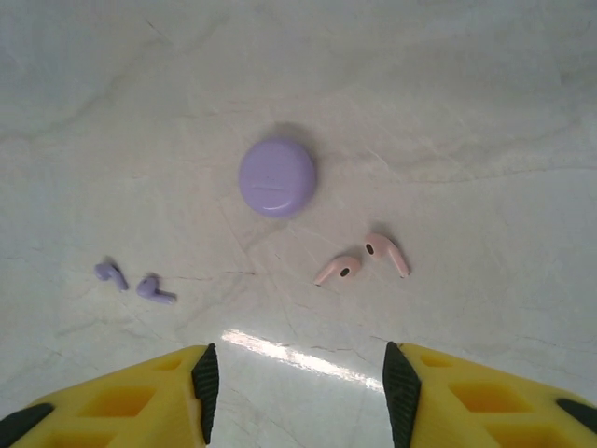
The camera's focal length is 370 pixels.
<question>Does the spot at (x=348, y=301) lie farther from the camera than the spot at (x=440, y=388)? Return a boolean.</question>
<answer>true</answer>
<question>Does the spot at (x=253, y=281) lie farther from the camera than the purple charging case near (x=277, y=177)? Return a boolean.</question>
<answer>true</answer>
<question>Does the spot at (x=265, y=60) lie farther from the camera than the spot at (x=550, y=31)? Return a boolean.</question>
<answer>true</answer>
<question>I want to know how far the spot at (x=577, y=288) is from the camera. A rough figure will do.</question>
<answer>18cm</answer>
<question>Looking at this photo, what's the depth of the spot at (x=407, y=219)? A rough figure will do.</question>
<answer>21cm</answer>
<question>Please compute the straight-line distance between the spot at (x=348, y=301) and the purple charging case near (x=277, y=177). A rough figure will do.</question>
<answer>9cm</answer>
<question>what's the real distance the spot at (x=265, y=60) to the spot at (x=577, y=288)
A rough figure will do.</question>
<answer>22cm</answer>
